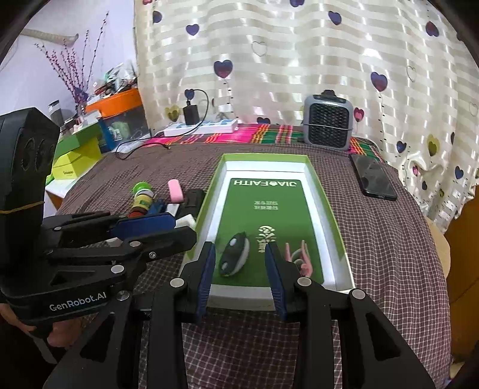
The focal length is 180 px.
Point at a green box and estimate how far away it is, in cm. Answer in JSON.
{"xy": [329, 209], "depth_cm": 19.0}
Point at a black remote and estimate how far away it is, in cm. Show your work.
Pixel: (233, 258)
Edge pixels: (225, 276), (245, 232)
Size in pixels = sqrt((245 - 225)^2 + (276 - 232)^2) = 48 px
True size ≈ 4.8 cm
Distance from the camera = focal length * true size / size in pixels = 180 * 4.8 / 48 = 18.0 cm
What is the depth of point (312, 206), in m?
0.242
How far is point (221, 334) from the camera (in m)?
0.128
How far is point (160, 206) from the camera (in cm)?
25.1
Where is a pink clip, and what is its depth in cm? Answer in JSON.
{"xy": [307, 267], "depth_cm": 15.3}
